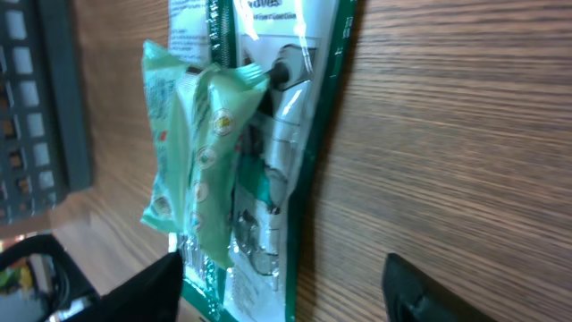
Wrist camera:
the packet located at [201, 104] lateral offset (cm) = 3.9 to the left
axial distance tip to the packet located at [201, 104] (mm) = 65
